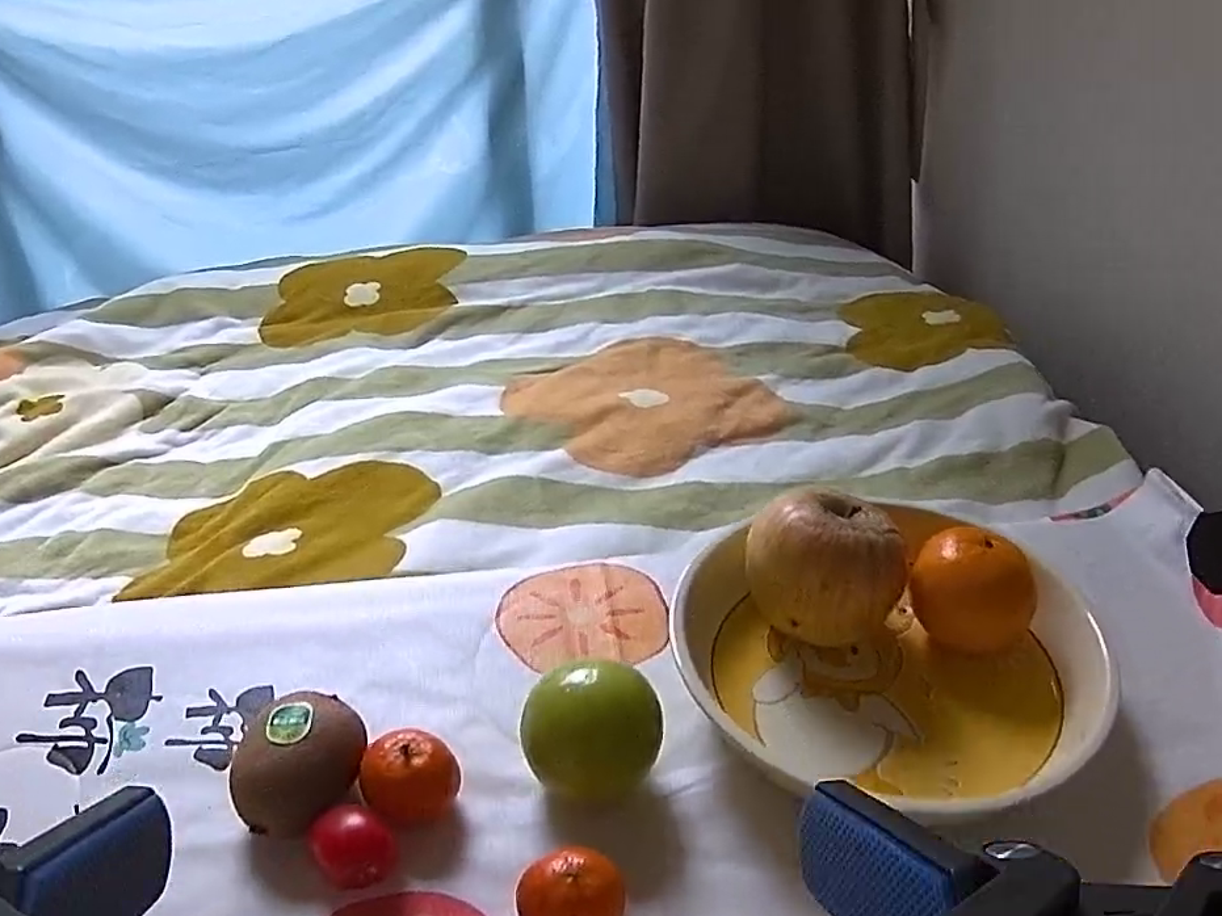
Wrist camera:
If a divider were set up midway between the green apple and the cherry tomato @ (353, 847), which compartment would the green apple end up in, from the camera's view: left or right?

right

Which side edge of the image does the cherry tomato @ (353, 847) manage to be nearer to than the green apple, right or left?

left

